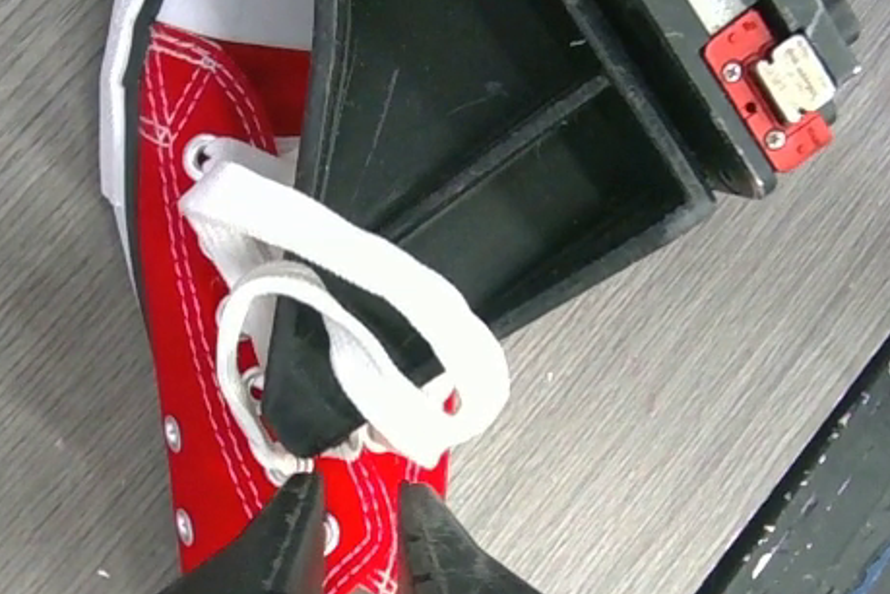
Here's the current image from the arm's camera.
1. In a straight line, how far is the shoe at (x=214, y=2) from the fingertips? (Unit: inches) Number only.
4.0
